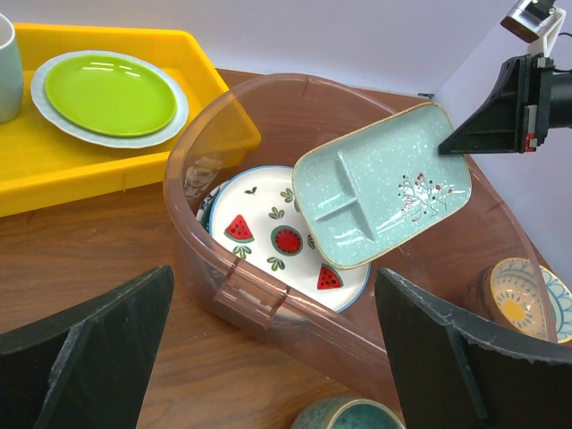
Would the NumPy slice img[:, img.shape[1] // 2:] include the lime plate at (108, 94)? no
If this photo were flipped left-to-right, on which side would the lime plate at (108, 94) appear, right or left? right
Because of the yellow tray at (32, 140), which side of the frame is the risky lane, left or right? left
